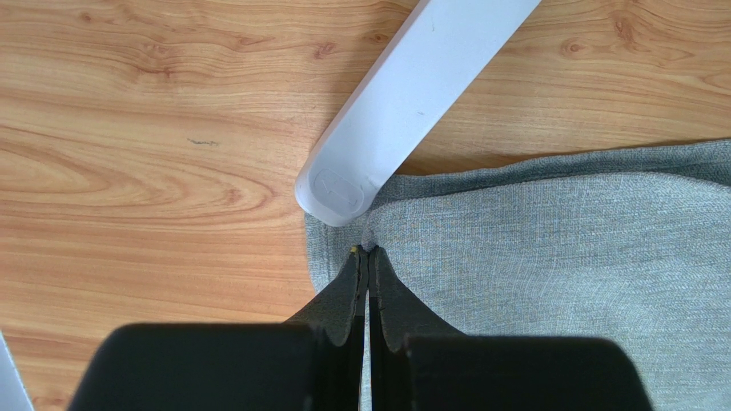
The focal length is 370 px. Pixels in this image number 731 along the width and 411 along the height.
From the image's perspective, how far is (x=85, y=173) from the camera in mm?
170

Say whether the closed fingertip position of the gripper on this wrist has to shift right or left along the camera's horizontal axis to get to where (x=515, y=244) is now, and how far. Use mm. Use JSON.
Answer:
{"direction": "right", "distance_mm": 70}

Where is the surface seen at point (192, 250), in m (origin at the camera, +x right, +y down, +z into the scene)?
(-0.091, 0.021, 0.188)

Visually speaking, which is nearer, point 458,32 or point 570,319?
point 458,32

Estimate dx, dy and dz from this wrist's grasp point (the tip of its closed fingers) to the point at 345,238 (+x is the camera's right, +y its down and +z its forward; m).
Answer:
(-0.011, -0.005, 0.030)

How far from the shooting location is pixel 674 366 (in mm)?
209

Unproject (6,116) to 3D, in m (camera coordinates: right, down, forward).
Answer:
(-0.157, -0.040, 0.159)

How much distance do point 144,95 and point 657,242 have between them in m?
0.241

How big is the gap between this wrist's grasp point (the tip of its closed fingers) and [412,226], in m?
0.032

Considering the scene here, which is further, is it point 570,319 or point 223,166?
point 570,319

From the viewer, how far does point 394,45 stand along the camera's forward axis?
124 mm

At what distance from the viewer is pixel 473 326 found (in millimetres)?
198

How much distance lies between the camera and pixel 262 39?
0.143m

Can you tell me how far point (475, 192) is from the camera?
6.55 inches

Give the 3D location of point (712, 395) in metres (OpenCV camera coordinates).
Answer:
(0.201, 0.110, 0.217)

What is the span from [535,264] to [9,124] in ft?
0.814

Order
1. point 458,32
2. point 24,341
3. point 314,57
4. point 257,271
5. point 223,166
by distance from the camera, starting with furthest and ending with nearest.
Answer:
point 24,341
point 257,271
point 223,166
point 314,57
point 458,32

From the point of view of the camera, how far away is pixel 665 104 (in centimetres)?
15.2

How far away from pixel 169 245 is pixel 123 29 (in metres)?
0.099

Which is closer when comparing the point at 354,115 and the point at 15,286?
the point at 354,115

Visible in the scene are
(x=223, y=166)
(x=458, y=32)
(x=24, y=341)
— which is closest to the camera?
(x=458, y=32)

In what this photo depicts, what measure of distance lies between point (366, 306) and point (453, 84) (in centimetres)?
8.1

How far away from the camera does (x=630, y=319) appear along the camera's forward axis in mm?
197

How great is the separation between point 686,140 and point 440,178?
10.7cm

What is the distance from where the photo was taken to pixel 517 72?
0.148 metres

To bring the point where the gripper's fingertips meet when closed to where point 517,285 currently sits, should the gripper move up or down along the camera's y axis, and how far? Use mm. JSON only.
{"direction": "down", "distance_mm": 20}

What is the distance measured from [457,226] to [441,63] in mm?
77
